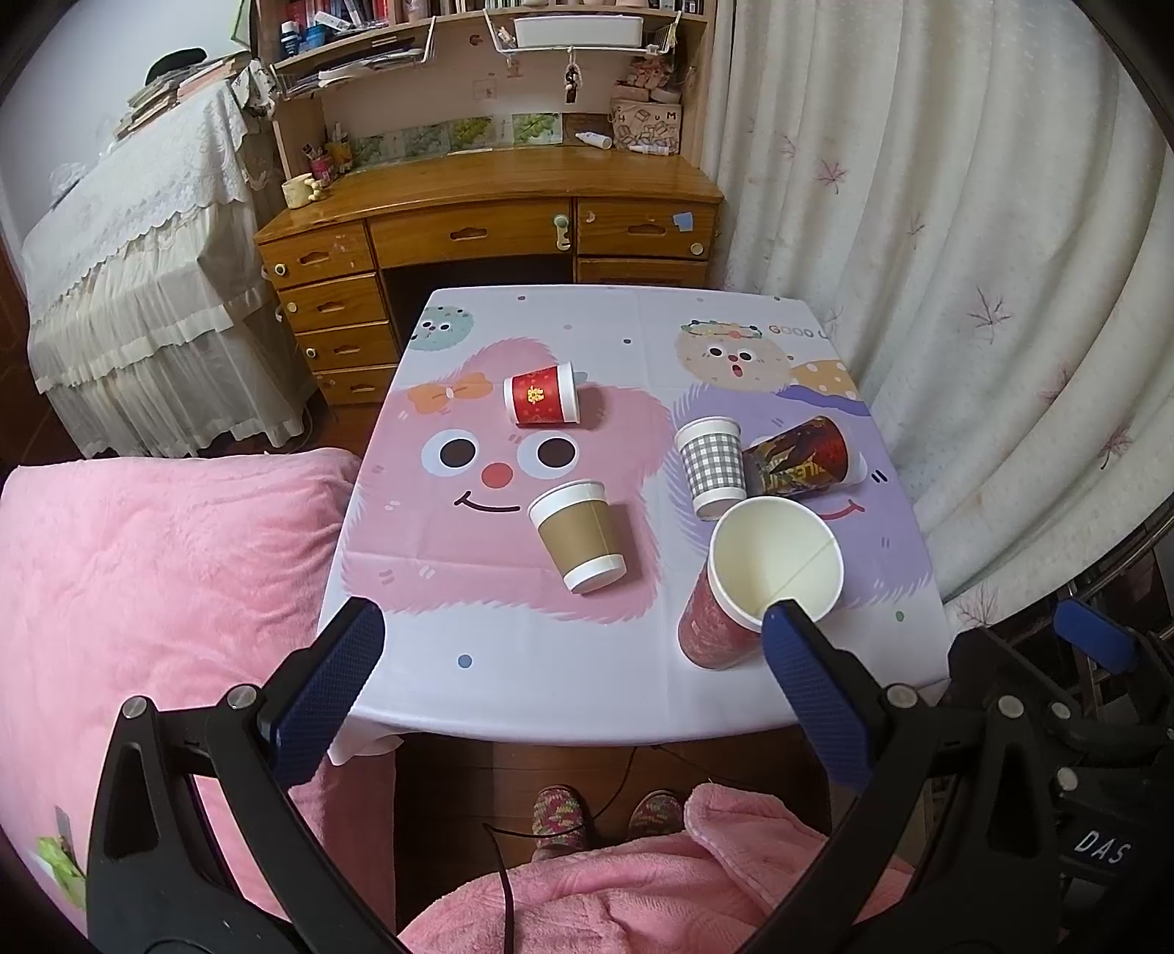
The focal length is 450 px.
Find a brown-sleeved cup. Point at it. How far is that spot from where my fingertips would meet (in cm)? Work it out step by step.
Where the fingertips would meet: pixel (575, 582), depth: about 13.1 cm
Brown-sleeved cup: pixel (577, 536), depth: about 39.1 cm
Ahead = object depth - fingertip depth = 39.1 - 13.1 = 26.0 cm
Right of the fingertips: about 0.1 cm
Down from the fingertips: about 2.8 cm
Distance = sqrt(ahead^2 + right^2 + down^2) = sqrt(26.0^2 + 0.1^2 + 2.8^2) = 26.2 cm
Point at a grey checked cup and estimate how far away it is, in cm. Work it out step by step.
Location: (710, 467)
Edge pixels: (685, 472), (743, 466)
Apparent size = sqrt((743 - 685)^2 + (472 - 466)^2) = 58 px
Actual size: about 6.0 cm
Distance from the camera = focal length * actual size / apparent size = 450 * 6.0 / 58 = 46.6 cm
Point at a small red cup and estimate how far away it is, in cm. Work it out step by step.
Location: (541, 395)
Edge pixels: (505, 400), (578, 393)
Apparent size = sqrt((578 - 505)^2 + (400 - 393)^2) = 73 px
Actual size: about 8.5 cm
Distance from the camera = focal length * actual size / apparent size = 450 * 8.5 / 73 = 52.4 cm
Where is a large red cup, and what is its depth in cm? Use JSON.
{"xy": [764, 580], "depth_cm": 28.4}
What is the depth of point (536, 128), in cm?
122.5
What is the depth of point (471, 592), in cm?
41.7
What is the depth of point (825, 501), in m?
0.478
